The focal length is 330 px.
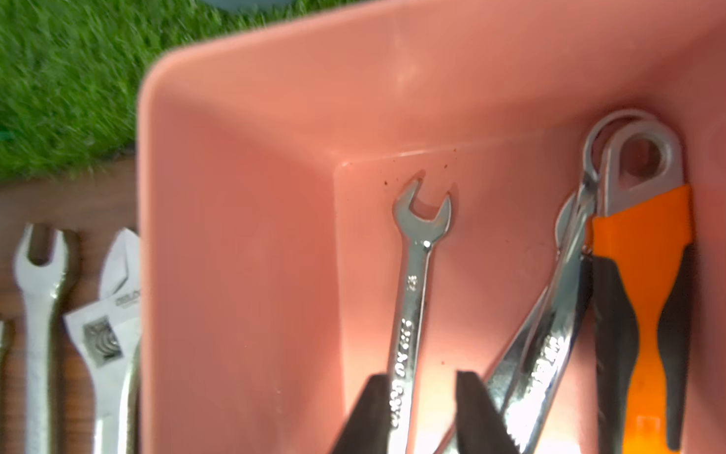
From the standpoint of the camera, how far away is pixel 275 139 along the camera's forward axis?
130 millimetres

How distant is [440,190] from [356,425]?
0.10 m

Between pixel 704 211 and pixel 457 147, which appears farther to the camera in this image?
pixel 457 147

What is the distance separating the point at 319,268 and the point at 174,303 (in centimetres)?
6.6

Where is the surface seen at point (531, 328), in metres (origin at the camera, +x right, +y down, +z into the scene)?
(0.070, 0.039, 0.132)

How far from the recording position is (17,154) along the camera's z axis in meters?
0.24

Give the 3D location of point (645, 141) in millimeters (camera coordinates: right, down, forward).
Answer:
(103, -29, 107)

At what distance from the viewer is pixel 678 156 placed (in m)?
0.10

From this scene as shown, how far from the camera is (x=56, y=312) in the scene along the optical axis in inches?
9.01

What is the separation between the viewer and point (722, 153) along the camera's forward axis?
85mm

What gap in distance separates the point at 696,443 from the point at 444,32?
0.16 m

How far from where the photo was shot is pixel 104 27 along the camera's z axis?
21.2 centimetres

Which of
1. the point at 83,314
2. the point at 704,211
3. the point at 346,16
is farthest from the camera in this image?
the point at 83,314

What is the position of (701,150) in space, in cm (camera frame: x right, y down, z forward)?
(11.0, -2.3, 9.4)

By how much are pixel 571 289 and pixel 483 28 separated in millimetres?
99

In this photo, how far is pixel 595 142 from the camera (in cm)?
11.8

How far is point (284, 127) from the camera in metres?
0.12

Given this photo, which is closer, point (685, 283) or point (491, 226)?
point (685, 283)

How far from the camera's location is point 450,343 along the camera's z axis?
5.83 inches

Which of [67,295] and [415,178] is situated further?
[67,295]

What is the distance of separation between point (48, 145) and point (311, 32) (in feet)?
0.77

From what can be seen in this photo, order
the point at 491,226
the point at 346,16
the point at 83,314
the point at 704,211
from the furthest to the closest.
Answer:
the point at 83,314 > the point at 491,226 > the point at 704,211 > the point at 346,16
